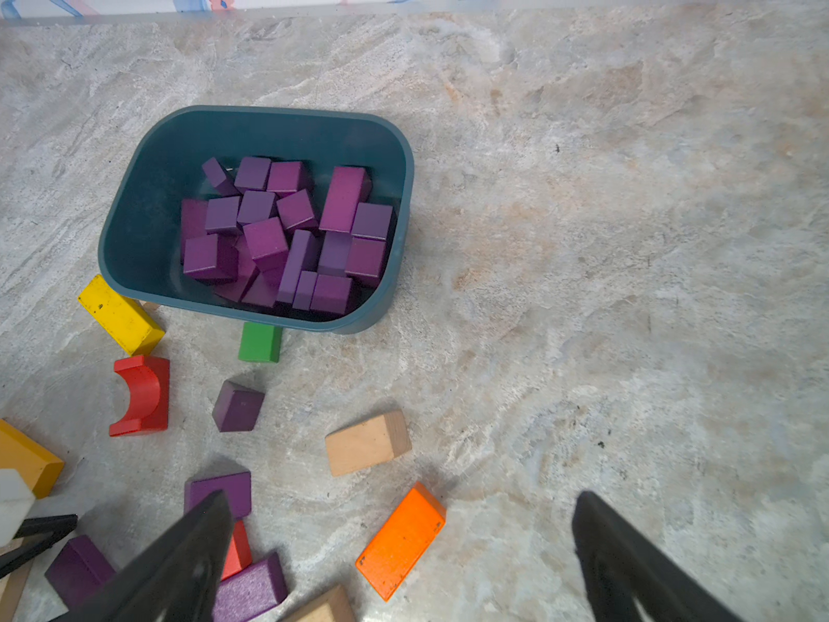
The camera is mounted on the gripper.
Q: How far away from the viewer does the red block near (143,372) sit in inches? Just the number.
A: 11.8
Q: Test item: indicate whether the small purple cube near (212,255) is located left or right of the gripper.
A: left
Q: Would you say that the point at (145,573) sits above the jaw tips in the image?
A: no
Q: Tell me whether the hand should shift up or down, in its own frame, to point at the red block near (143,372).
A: down
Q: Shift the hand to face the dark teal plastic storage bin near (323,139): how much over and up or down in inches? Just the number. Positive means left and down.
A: [+2.9, -3.0]
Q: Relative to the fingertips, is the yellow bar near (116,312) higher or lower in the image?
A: higher
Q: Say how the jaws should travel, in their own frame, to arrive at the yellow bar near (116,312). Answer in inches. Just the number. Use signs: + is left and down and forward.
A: [+10.8, +2.3, +8.9]
